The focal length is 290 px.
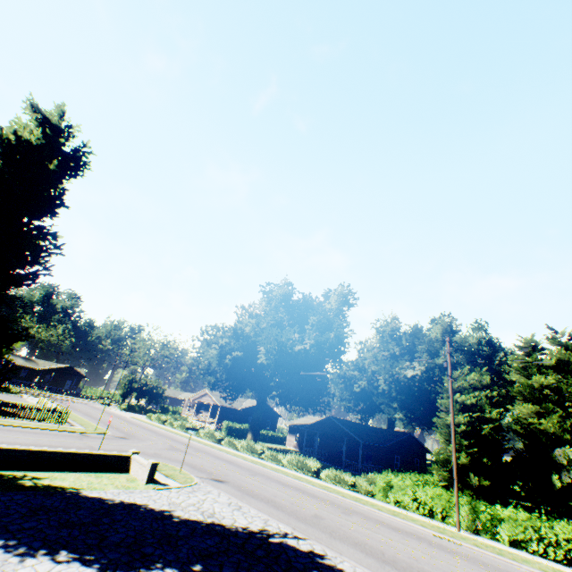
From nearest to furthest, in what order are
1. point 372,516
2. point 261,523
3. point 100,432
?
point 261,523
point 372,516
point 100,432

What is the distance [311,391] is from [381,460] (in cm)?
1342

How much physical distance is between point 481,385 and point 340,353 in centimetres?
2273

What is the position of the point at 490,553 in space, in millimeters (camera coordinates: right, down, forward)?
(10120, 13264, 14172)

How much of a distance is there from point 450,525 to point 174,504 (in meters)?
17.2

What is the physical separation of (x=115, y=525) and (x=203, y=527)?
2.99 metres

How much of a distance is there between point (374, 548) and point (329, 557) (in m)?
3.02

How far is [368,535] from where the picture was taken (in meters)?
13.3

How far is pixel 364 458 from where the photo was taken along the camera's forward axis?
128 feet

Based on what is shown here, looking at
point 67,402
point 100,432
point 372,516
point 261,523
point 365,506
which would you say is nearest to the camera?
point 261,523

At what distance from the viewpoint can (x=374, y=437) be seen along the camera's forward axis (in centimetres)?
3809

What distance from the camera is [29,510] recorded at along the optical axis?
9.16 m

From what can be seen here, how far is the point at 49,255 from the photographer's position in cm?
1309

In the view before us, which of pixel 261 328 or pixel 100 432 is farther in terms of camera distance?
pixel 261 328

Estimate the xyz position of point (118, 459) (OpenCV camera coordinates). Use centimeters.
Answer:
(-916, 950, 1562)

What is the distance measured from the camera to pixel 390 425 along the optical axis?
175ft

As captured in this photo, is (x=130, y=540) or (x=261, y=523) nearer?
(x=130, y=540)

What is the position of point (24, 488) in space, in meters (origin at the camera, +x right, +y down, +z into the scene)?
(-9.85, 7.63, 10.78)

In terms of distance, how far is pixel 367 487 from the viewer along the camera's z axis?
22.1 metres

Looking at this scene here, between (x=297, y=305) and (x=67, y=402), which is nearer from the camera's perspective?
(x=297, y=305)

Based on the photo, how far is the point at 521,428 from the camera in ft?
136

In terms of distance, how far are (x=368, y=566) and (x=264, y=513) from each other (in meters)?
5.17

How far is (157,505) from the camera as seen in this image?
11.8m
